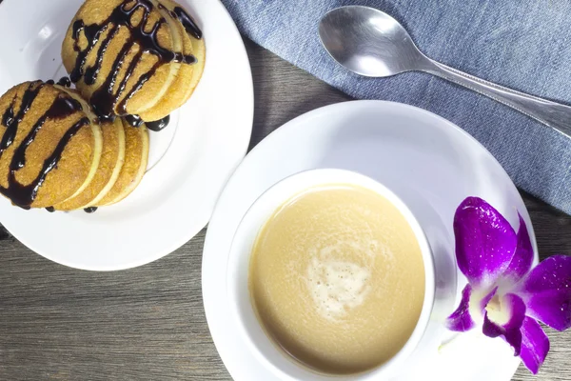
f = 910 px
depth of the coffee with foam: 375 mm
the orchid petal @ 482,241 z distance from camera: 362 mm
distance from camera to pixel 441,152: 376 mm
depth reading for the spoon bowl: 411 mm
pixel 562,30 depth estimate: 398 mm
